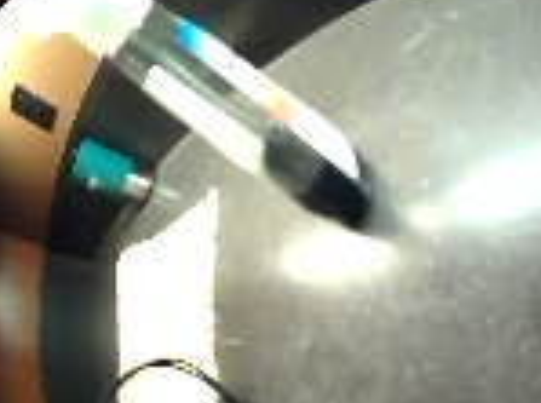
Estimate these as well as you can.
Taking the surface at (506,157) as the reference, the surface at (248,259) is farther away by 14.3 cm.
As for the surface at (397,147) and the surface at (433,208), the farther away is the surface at (397,147).
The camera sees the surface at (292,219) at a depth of 26.4 cm.
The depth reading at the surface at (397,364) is 15.5 cm.
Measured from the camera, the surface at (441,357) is 13.7 cm away.
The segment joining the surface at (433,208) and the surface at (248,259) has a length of 18.0 cm.
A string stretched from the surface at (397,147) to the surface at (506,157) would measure 8.3 cm.
